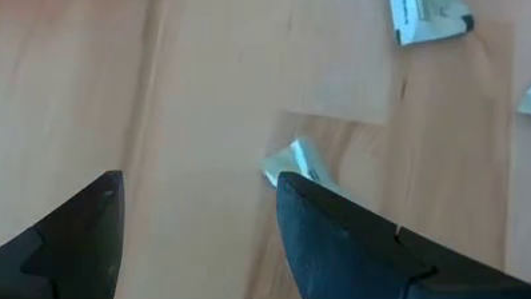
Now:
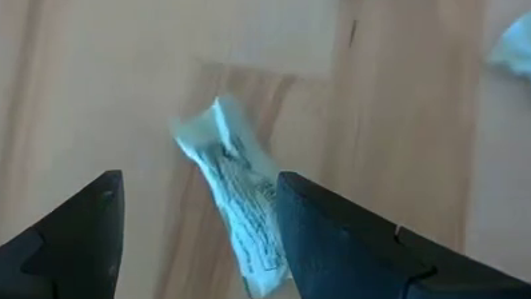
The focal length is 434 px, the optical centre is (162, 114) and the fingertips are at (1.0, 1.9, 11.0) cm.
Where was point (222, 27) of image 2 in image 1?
[297, 83]
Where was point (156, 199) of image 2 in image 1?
[246, 222]
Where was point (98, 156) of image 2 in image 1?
[198, 187]
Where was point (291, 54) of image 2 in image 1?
[353, 105]
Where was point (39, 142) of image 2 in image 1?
[150, 175]
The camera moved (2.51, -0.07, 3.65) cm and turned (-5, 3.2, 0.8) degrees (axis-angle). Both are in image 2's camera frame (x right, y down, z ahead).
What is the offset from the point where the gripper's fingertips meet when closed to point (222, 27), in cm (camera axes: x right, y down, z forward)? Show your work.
Match in image 1: (297, 83)
Lens distortion: small
Corrected for the turn = (297, 83) rotated by (5, -3.2, -0.8) degrees = (271, 44)
Disparity in x = 271 - 222 = 49 px
Pixels from centre = 271 - 162 = 109 px
Depth = (focal length * move right - pixels from centre * move ahead) / disparity = (434 * 2.51 - 109 * 3.65) / 49 = (1089.34 - 397.85) / 49 = 691.49 / 49 = 14.1 cm
Right of the camera = (x - centre x) * depth / focal length = (222 - 162) * 14.1 / 434 = 1.9 cm
Down from the camera = (y - centre y) * depth / focal length = (27 - 114) * 14.1 / 434 = -2.8 cm
From the fingertips = (right, down, depth) - fingertips = (1.9, -2.8, 14.1) - (1.0, 1.9, 11.0) = (0.9, -4.7, 3.1) cm
Between the fingers? no
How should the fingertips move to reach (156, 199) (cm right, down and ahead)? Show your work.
Match in image 1: (246, 222)
Lens distortion: small
Corrected for the turn = (246, 222) rotated by (5, -3.2, -0.8) degrees = (221, 181)
Disparity in x = 221 - 156 = 65 px
Pixels from centre = 221 - 162 = 59 px
Depth = (focal length * move right - pixels from centre * move ahead) / disparity = (434 * 2.51 - 59 * 3.65) / 65 = (1089.34 - 215.35) / 65 = 873.99 / 65 = 13.4 cm
Right of the camera = (x - centre x) * depth / focal length = (156 - 162) * 13.4 / 434 = -0.2 cm
Down from the camera = (y - centre y) * depth / focal length = (199 - 114) * 13.4 / 434 = 2.6 cm
From the fingertips = (right, down, depth) - fingertips = (-0.2, 2.6, 13.4) - (1.0, 1.9, 11.0) = (-1.2, 0.7, 2.4) cm
Between the fingers? no
